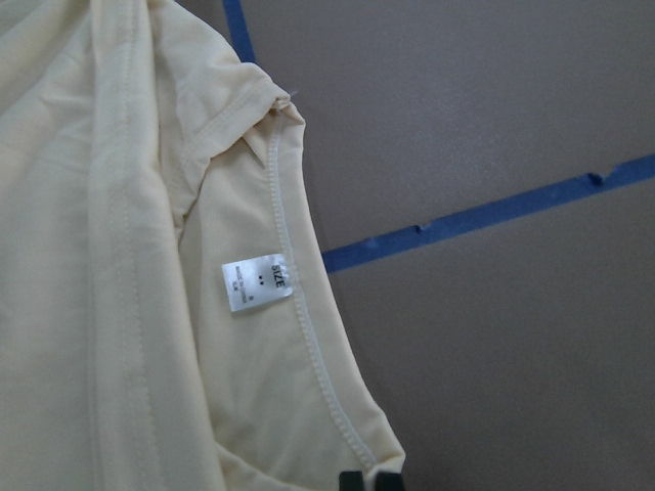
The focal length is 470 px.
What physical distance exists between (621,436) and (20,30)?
33.8 cm

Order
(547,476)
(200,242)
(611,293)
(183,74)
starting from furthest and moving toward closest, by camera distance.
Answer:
(183,74), (200,242), (611,293), (547,476)

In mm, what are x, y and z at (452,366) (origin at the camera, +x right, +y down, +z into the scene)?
(45, 45, 173)

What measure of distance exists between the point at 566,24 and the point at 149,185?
215 mm

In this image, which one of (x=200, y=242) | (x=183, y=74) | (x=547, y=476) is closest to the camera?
(x=547, y=476)

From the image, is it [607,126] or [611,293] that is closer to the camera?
[611,293]

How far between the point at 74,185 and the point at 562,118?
9.04 inches

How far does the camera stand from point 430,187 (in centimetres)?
20.5

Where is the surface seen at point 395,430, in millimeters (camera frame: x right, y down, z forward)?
(24, 66, 169)

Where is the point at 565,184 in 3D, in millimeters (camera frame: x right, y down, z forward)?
(99, -25, 197)

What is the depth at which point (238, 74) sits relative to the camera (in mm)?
234

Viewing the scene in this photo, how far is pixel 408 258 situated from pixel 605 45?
0.471ft

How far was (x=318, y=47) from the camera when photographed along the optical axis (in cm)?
25.1

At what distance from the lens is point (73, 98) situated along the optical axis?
0.254 meters

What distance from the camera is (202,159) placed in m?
0.216

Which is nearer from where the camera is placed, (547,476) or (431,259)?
(547,476)

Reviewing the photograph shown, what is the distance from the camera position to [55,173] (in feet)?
0.767

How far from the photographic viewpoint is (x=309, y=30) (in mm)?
257

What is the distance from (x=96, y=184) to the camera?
0.220m

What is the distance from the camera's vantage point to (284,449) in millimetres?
170

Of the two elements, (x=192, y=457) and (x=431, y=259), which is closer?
(x=192, y=457)

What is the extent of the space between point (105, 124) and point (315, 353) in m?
0.158

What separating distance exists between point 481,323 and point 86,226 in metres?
0.177
